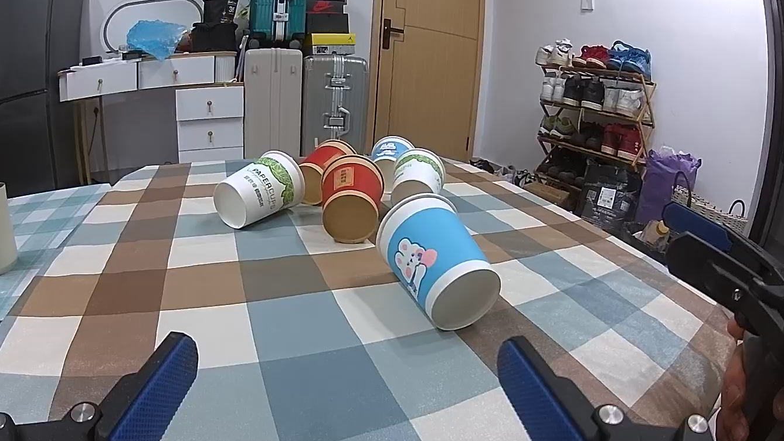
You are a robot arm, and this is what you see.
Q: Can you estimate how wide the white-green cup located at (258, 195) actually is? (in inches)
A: 2.3 inches
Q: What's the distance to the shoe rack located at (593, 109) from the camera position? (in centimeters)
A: 147.2 centimeters
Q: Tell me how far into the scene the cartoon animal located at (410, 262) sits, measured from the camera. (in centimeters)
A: 24.3 centimeters
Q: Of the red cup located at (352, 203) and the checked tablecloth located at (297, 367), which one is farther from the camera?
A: the red cup
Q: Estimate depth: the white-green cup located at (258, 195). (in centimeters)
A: 36.2 centimeters
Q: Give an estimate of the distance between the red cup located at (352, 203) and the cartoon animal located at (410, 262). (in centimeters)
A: 11.0 centimeters
